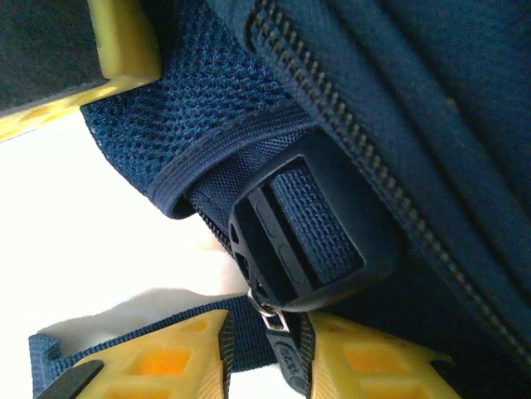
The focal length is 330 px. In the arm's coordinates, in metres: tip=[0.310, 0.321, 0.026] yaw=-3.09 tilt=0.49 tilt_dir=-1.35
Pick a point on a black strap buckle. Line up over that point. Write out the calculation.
Black strap buckle: pixel (274, 263)
Where the gripper would land: (267, 326)
Error right in the image ≈ 0.003 m
Error up in the image ≈ 0.021 m
Image right, in the arm's axes = (cos(yaw), sin(yaw)) = (cos(-3.09), sin(-3.09)) = (-0.999, -0.052)
Image up, in the arm's axes = (-sin(yaw), cos(yaw)) = (0.052, -0.999)
Move = error right · image right + error up · image up = 0.003 · (-0.999, -0.052) + 0.021 · (0.052, -0.999) = (-0.002, -0.021) m
Target = tip + move = (0.310, 0.321) + (-0.002, -0.021) = (0.308, 0.300) m
Length of the move = √((-0.002)² + (-0.021)²) = 0.021 m
Lined up to begin with (within 0.02 m)? 0.021 ≥ 0.02, so no
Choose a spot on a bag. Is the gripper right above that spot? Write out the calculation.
Bag: pixel (360, 91)
Where the gripper would land: (267, 326)
Error right in the image ≈ 0.018 m
Error up in the image ≈ 0.051 m
Image right, in the arm's axes = (cos(yaw), sin(yaw)) = (cos(-3.09), sin(-3.09)) = (-0.999, -0.052)
Image up, in the arm's axes = (-sin(yaw), cos(yaw)) = (0.052, -0.999)
Move = error right · image right + error up · image up = 0.018 · (-0.999, -0.052) + 0.051 · (0.052, -0.999) = (-0.015, -0.052) m
Target = tip + move = (0.310, 0.321) + (-0.015, -0.052) = (0.295, 0.269) m
Length of the move = √((-0.015)² + (-0.052)²) = 0.054 m
Lined up (within 0.02 m)? 0.054 ≥ 0.02, so no
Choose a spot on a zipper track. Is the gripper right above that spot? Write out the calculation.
Zipper track: pixel (286, 39)
Where the gripper would land: (267, 326)
Error right in the image ≈ 0.006 m
Error up in the image ≈ 0.061 m
Image right, in the arm's axes = (cos(yaw), sin(yaw)) = (cos(-3.09), sin(-3.09)) = (-0.999, -0.052)
Image up, in the arm's axes = (-sin(yaw), cos(yaw)) = (0.052, -0.999)
Move = error right · image right + error up · image up = 0.006 · (-0.999, -0.052) + 0.061 · (0.052, -0.999) = (-0.003, -0.061) m
Target = tip + move = (0.310, 0.321) + (-0.003, -0.061) = (0.307, 0.260) m
Length of the move = √((-0.003)² + (-0.061)²) = 0.061 m
Lined up (within 0.02 m)? 0.061 ≥ 0.02, so no
